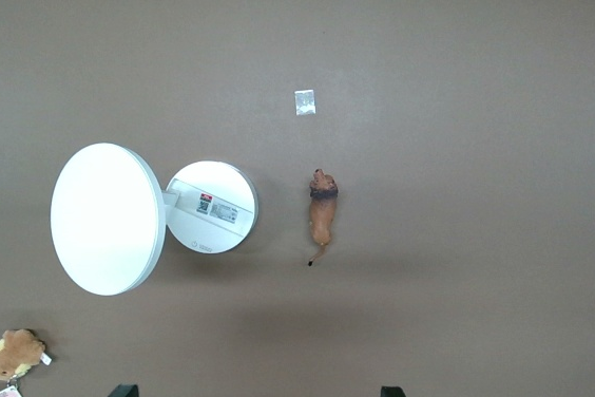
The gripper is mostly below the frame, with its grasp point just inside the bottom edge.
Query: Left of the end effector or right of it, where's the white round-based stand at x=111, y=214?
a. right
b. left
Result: b.
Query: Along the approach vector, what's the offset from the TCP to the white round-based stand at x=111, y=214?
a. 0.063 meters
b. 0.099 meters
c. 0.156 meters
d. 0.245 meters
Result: c.
